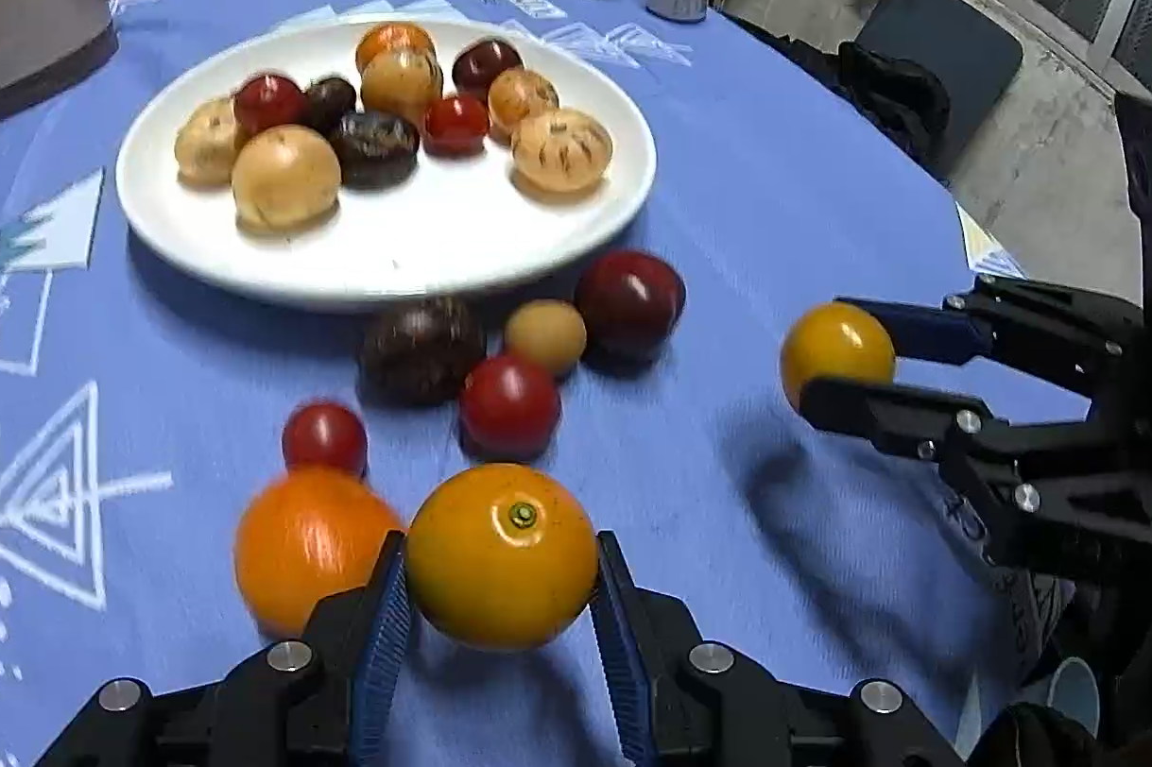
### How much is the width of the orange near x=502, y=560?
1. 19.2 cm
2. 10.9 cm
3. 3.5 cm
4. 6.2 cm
3.

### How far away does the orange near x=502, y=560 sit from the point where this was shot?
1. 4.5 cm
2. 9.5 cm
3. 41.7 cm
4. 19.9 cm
2.

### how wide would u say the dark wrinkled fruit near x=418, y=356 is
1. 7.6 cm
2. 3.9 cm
2.

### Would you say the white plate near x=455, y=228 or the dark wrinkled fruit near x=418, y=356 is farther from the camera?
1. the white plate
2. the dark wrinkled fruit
1.

